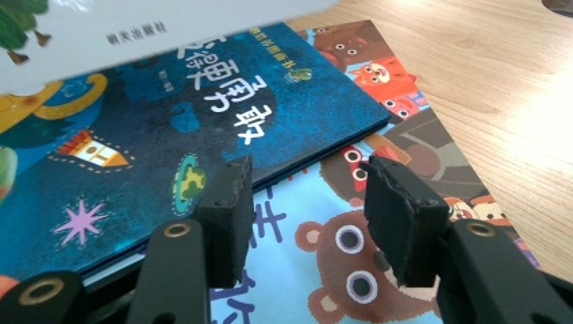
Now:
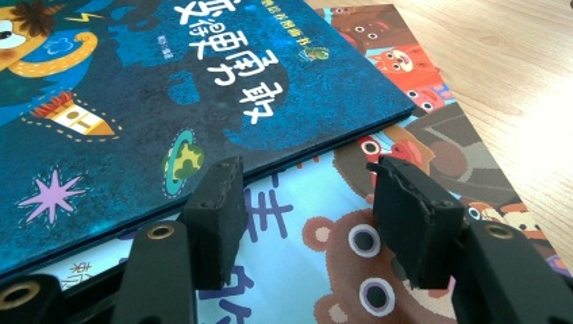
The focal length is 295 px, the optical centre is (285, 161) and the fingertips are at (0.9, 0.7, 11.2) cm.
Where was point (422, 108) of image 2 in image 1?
[398, 116]
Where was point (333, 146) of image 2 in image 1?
[319, 158]
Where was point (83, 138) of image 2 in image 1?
[102, 169]
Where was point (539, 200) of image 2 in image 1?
[513, 190]
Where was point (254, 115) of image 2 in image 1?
[247, 136]
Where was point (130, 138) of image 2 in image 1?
[142, 166]
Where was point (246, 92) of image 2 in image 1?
[239, 116]
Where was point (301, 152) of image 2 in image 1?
[290, 166]
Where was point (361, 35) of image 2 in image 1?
[341, 52]
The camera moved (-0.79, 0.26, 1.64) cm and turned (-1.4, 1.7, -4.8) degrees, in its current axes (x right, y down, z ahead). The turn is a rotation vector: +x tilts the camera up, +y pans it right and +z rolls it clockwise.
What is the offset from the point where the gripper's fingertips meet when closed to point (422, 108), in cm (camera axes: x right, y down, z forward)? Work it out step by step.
Match in image 1: (398, 116)
Lens distortion: small
Without the rotation = (398, 116) rotated by (1.4, -1.7, 4.8) degrees = (392, 118)
Shift in x = 392 - 422 = -30 px
Pixels from centre = 392 - 285 = 107 px
Depth = (focal length * move right - pixels from centre * move ahead) / shift = (295 * (-0.79) - 107 * 1.64) / (-30) = (-233.05 - 175.48) / (-30) = -408.53 / (-30) = 13.6 cm
Right of the camera = (x - centre x) * depth / focal length = (422 - 285) * 13.6 / 295 = 6.3 cm
Down from the camera = (y - centre y) * depth / focal length = (108 - 161) * 13.6 / 295 = -2.4 cm
From the fingertips = (right, down, depth) - fingertips = (6.3, -2.4, 13.6) - (0.9, 0.7, 11.2) = (5.4, -3.1, 2.4) cm
If I closed now, would that point be between the fingertips? no
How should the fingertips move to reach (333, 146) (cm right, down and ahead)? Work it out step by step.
Match in image 1: (319, 158)
Lens distortion: small
Without the rotation = (319, 158) rotated by (1.4, -1.7, 4.8) degrees = (311, 153)
Shift in x = 311 - 333 = -22 px
Pixels from centre = 311 - 285 = 26 px
Depth = (focal length * move right - pixels from centre * move ahead) / shift = (295 * (-0.79) - 26 * 1.64) / (-22) = (-233.05 - 42.64) / (-22) = -275.69 / (-22) = 12.5 cm
Right of the camera = (x - centre x) * depth / focal length = (333 - 285) * 12.5 / 295 = 2.0 cm
Down from the camera = (y - centre y) * depth / focal length = (146 - 161) * 12.5 / 295 = -0.6 cm
From the fingertips = (right, down, depth) - fingertips = (2.0, -0.6, 12.5) - (0.9, 0.7, 11.2) = (1.1, -1.3, 1.3) cm
If I closed now, would that point be between the fingertips? no
